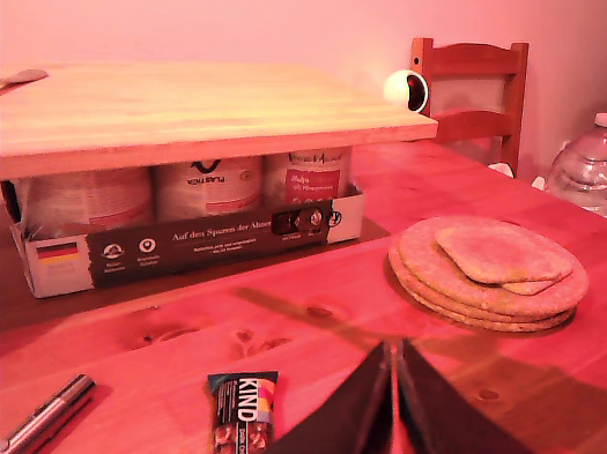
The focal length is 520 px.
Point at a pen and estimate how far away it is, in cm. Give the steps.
Position in the image: (56, 412)
Endpoints: (30, 417), (50, 438)
Size in the image = √((50 - 30)² + (438 - 417)²) = 29 px
Physical size ≈ 1.7 cm
Depth = focal length · physical size / size in the image = 520 · 1.7 / 29 = 30.5 cm
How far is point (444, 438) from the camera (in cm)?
8.4
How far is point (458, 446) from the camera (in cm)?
8.2
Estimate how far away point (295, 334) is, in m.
0.425
